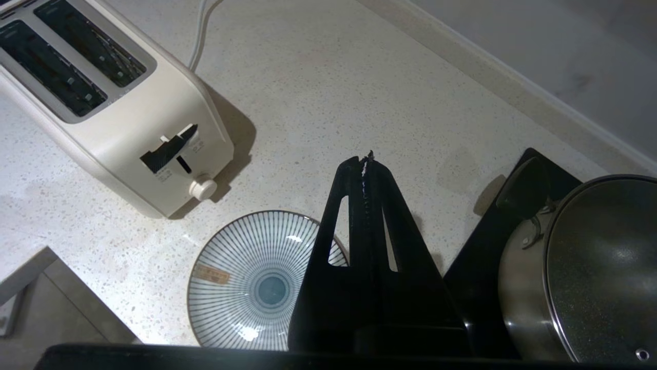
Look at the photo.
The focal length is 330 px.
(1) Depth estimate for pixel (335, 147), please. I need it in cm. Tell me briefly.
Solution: In this image, the depth of pixel (335, 147) is roughly 47.7 cm.
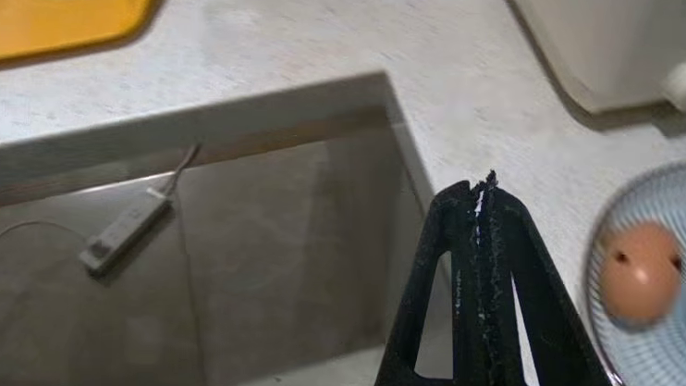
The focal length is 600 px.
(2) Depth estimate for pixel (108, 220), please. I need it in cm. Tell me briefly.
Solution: In this image, the depth of pixel (108, 220) is roughly 137.6 cm.
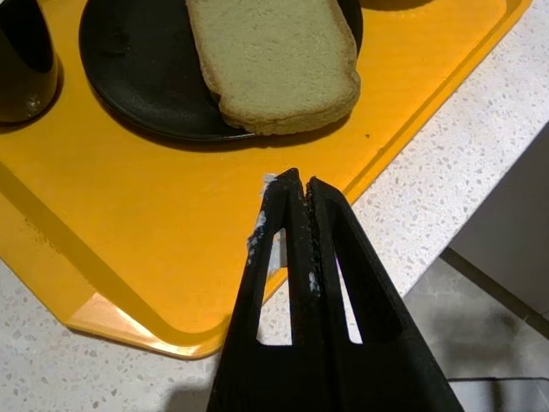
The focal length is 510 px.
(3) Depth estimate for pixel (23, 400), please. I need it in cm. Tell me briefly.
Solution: In this image, the depth of pixel (23, 400) is roughly 27.0 cm.
